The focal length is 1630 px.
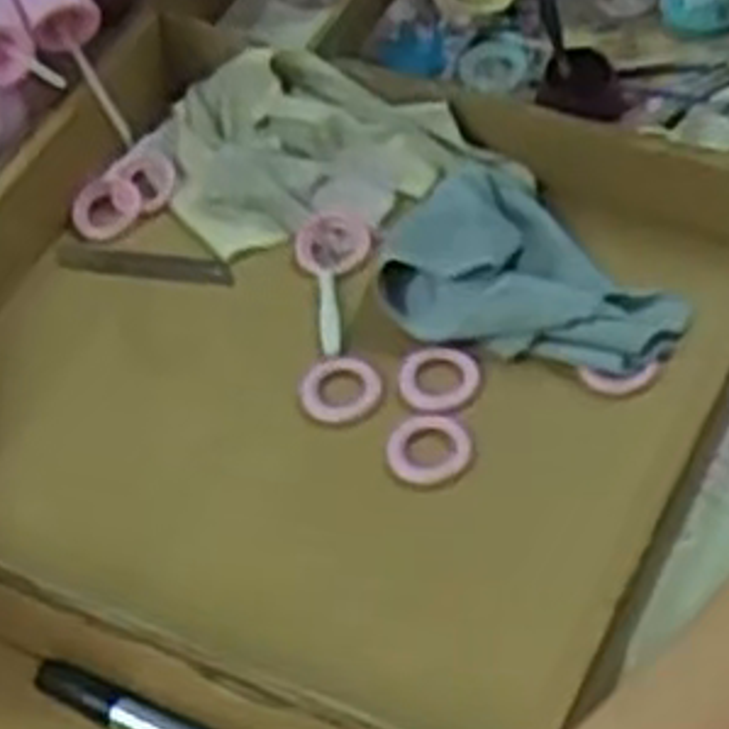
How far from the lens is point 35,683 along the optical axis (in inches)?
26.77

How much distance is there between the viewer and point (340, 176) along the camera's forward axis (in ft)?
2.73

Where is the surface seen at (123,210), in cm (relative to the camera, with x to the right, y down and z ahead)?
(-12.6, -8.0, 85.3)

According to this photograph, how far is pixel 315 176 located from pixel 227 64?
3.32 inches

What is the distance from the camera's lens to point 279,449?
2.478 feet

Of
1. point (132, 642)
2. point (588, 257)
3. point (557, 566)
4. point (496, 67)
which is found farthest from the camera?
point (496, 67)

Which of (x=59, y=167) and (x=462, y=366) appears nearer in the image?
(x=462, y=366)

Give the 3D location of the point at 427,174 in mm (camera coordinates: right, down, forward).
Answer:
(33, -98, 842)

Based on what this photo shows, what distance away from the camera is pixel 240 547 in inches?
27.81

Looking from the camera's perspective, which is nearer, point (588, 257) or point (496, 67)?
point (588, 257)

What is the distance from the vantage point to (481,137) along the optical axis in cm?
83.0

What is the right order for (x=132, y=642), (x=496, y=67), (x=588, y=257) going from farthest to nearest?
1. (x=496, y=67)
2. (x=588, y=257)
3. (x=132, y=642)

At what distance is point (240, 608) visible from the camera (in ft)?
2.24

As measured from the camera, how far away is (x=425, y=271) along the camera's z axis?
770 millimetres

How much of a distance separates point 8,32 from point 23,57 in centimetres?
1.5

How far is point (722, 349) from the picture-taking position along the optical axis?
2.467 ft

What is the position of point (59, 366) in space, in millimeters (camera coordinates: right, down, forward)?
(-143, 1, 764)

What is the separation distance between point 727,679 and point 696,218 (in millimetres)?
525

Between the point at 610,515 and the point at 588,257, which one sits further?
the point at 588,257

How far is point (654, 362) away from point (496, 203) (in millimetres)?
114

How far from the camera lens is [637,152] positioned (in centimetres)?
80.5

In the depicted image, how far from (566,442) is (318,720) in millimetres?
200

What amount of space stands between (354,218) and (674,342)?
0.17 meters
